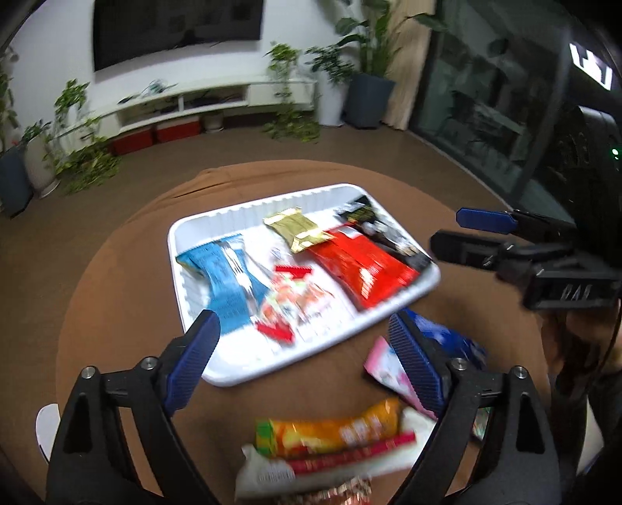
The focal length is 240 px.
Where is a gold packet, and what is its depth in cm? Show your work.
Location: (297, 229)
Edges: (284, 240), (308, 217)
Size in pixels = √((308 - 284)² + (240 - 217)²) = 33 px
Real size ≈ 4.1 cm
Distance = focal length · real size / size in pixels = 240 · 4.1 / 33 = 29.8 cm
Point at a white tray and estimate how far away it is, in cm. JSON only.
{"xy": [218, 229], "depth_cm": 29.0}
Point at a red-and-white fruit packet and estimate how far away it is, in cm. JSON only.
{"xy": [290, 303], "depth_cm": 20.9}
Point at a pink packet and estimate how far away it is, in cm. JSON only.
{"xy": [387, 369], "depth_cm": 18.5}
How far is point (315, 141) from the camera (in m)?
1.692
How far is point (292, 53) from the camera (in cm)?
135.9
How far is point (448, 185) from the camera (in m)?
1.565
